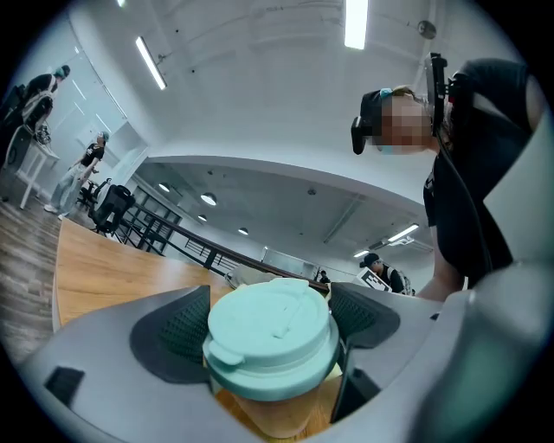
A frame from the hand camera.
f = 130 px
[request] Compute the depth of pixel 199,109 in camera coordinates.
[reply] Close to 235.3 centimeters.
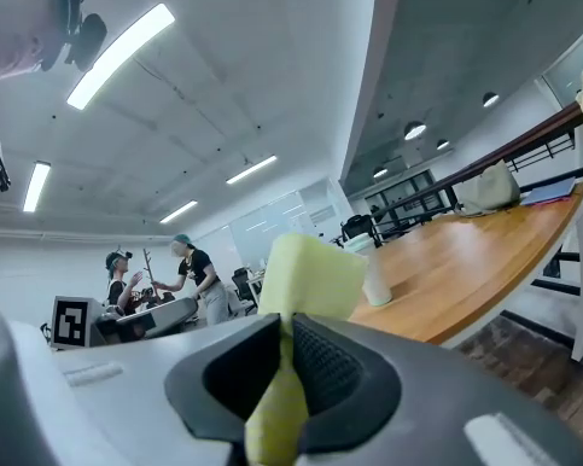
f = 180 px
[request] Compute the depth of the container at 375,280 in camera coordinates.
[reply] Close to 46.7 centimeters.
